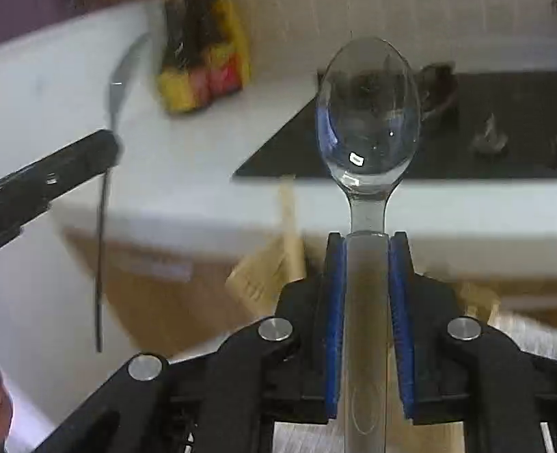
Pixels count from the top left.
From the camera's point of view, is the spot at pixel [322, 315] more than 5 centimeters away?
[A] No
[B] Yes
[B] Yes

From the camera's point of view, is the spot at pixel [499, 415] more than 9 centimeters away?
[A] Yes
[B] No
[B] No

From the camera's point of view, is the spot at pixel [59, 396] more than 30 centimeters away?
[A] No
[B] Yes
[B] Yes

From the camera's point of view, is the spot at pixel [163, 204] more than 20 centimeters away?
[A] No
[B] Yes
[B] Yes

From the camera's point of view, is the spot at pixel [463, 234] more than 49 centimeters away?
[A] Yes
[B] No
[B] No

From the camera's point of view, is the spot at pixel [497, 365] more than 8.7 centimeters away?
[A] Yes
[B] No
[B] No

